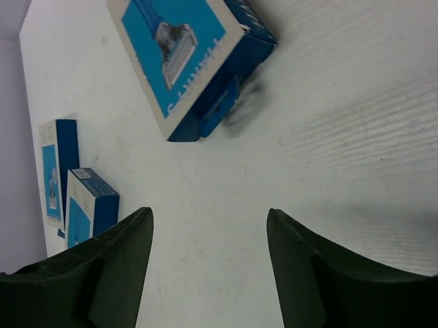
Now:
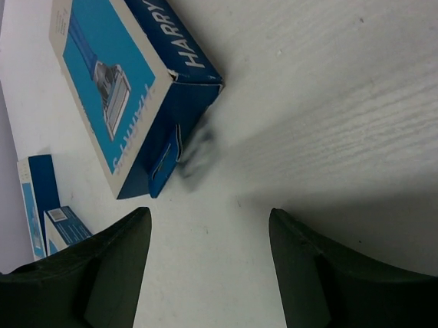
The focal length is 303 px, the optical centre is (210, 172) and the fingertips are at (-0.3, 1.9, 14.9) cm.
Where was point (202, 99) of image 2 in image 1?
[258, 55]
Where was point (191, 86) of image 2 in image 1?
[256, 40]
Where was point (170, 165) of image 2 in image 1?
[227, 106]
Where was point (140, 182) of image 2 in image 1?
[190, 127]
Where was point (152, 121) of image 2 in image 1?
[218, 68]
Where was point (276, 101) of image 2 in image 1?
[323, 57]
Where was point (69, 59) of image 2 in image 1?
[128, 22]
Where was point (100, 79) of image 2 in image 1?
[162, 37]
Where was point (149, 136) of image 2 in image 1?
[213, 81]
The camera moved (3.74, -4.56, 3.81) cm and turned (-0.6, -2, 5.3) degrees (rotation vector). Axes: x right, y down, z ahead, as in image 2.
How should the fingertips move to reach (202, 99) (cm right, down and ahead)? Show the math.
In image 1: (258, 55)
Lens distortion: small
With the camera's turn undone = (258, 55) rotated by (0.6, 2, -5.3) degrees = (258, 46)
Disparity in x = 258 − 202 = 56 px
Pixels from centre = 258 − 210 = 48 px
Depth = (focal length × move right − pixels from centre × move ahead) / disparity = (303 × 3.74 − 48 × 3.81) / 56 = (1133.22 − 182.88) / 56 = 950.34 / 56 = 17.0 cm
Right of the camera = (x − centre x) × depth / focal length = (202 − 210) × 17.0 / 303 = -0.4 cm
Down from the camera = (y − centre y) × depth / focal length = (99 − 172) × 17.0 / 303 = -4.1 cm
From the fingertips = (right, down, depth) − fingertips = (-0.4, -4.1, 17.0) − (-0.3, 1.9, 14.9) = (-0.1, -6.0, 2.1) cm
Between the fingers? no
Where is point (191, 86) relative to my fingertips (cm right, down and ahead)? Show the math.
In image 1: (256, 40)
Lens distortion: small
With the camera's turn undone = (256, 40) rotated by (0.6, 2, -5.3) degrees = (254, 31)
Disparity in x = 254 − 191 = 63 px
Pixels from centre = 254 − 210 = 44 px
Depth = (focal length × move right − pixels from centre × move ahead) / disparity = (303 × 3.74 − 44 × 3.81) / 63 = (1133.22 − 167.64) / 63 = 965.58 / 63 = 15.3 cm
Right of the camera = (x − centre x) × depth / focal length = (191 − 210) × 15.3 / 303 = -1.0 cm
Down from the camera = (y − centre y) × depth / focal length = (86 − 172) × 15.3 / 303 = -4.3 cm
From the fingertips = (right, down, depth) − fingertips = (-1.0, -4.3, 15.3) − (-0.3, 1.9, 14.9) = (-0.7, -6.2, 0.4) cm
Between the fingers? no
